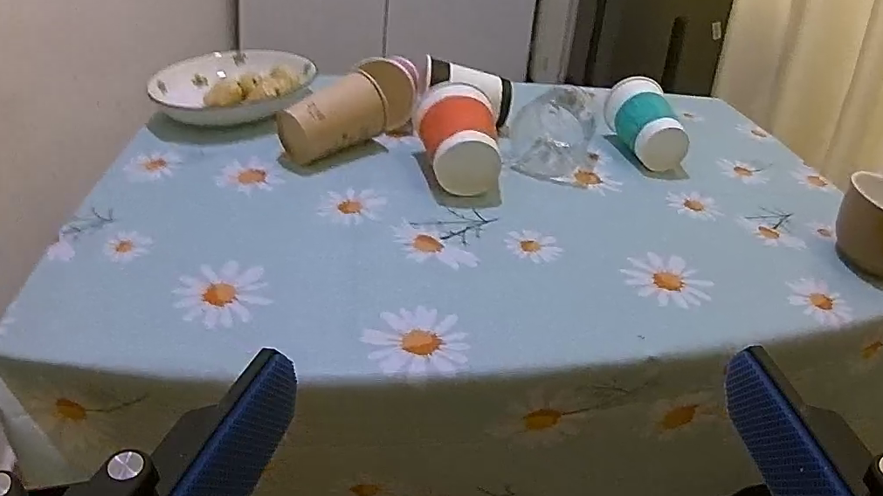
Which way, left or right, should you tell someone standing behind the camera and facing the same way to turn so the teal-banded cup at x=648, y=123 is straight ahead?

right

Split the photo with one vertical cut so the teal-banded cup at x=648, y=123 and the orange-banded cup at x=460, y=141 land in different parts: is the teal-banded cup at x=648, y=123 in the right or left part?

right

